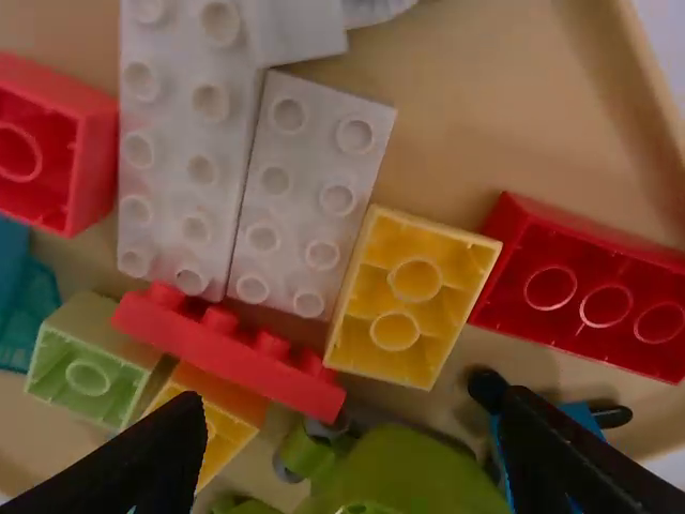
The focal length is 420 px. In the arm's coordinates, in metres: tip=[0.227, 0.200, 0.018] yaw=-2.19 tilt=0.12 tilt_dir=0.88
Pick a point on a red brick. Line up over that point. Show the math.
Red brick: pixel (595, 290)
Where the gripper would land: (363, 350)
Offset right in the image: about 0.058 m
Offset up in the image: about 0.020 m
Image right, in the arm's axes = (cos(yaw), sin(yaw)) = (cos(-2.19), sin(-2.19)) = (-0.580, -0.814)
Image up, in the arm's axes = (-sin(yaw), cos(yaw)) = (0.814, -0.580)
Move = offset right * image right + offset up * image up = 0.058 * (-0.580, -0.814) + 0.020 * (0.814, -0.580) = (-0.017, -0.059) m
New position = tip + move = (0.227, 0.200) + (-0.017, -0.059) = (0.210, 0.141) m
Length of the move = sqrt((-0.017)^2 + (-0.059)^2) = 0.061 m
Lined up before moving (within 0.02 m)? 0.061 >= 0.02, so no
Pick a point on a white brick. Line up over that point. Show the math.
White brick: pixel (311, 199)
Where the gripper would land: (363, 350)
Offset right in the image: about -0.015 m
Offset up in the image: about 0.040 m
Image right, in the arm's axes = (cos(yaw), sin(yaw)) = (cos(-2.19), sin(-2.19)) = (-0.580, -0.814)
Image up, in the arm's axes = (-sin(yaw), cos(yaw)) = (0.814, -0.580)
Move = offset right * image right + offset up * image up = -0.015 * (-0.580, -0.814) + 0.040 * (0.814, -0.580) = (0.041, -0.011) m
New position = tip + move = (0.227, 0.200) + (0.041, -0.011) = (0.268, 0.189) m
Length of the move = sqrt(0.041^2 + (-0.011)^2) = 0.042 m
Lined up before moving (within 0.02 m)? 0.042 >= 0.02, so no
